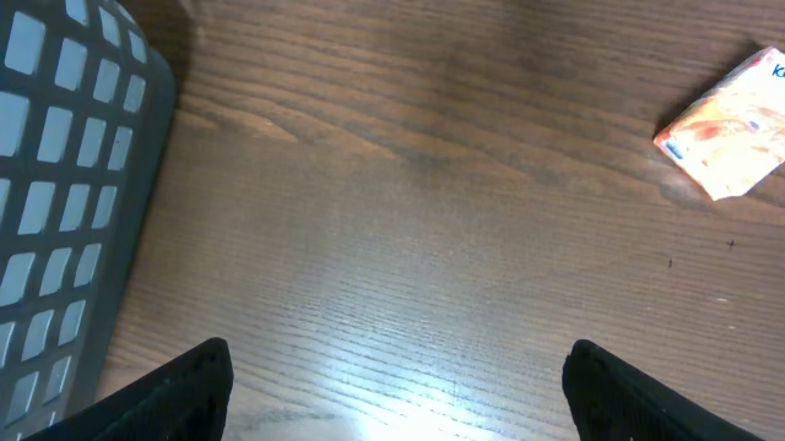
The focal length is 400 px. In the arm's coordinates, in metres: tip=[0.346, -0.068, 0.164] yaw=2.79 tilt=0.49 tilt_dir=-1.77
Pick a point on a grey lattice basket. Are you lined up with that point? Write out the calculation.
Grey lattice basket: pixel (86, 79)
Where the gripper would land: (415, 278)
Gap right in the picture ≈ -0.164 m
Gap up in the picture ≈ 0.107 m
Picture right, in the arm's axes = (cos(yaw), sin(yaw)) = (cos(2.79), sin(2.79)) = (-0.939, 0.344)
Picture up, in the arm's axes = (-sin(yaw), cos(yaw)) = (-0.344, -0.939)
Move = gap right * picture right + gap up * picture up = -0.164 * (-0.939, 0.344) + 0.107 * (-0.344, -0.939) = (0.117, -0.157) m
Target = tip + move = (0.346, -0.068) + (0.117, -0.157) = (0.463, -0.225) m
Distance to move = sqrt(0.117^2 + (-0.157)^2) = 0.196 m
Lined up (within 0.02 m)? 0.196 >= 0.02, so no
